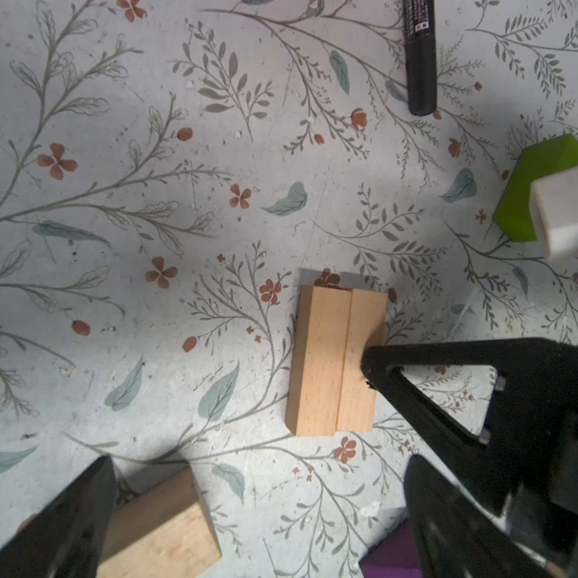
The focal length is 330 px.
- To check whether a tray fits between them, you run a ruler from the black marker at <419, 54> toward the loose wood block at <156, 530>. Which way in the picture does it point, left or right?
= left
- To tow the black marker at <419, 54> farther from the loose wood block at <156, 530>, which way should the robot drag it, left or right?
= right
